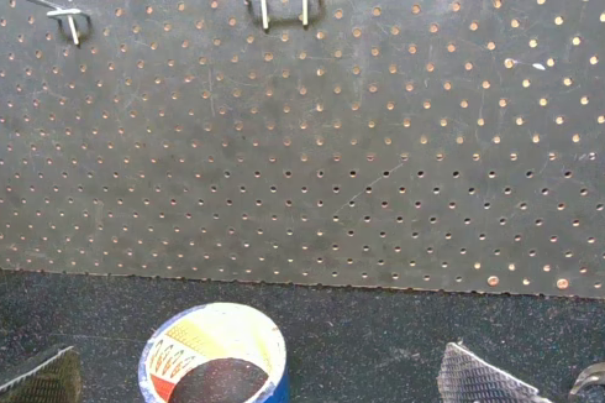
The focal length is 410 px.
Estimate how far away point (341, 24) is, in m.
0.289
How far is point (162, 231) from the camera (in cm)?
37.5
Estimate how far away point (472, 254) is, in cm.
33.0
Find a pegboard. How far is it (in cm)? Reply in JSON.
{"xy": [401, 146], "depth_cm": 31.1}
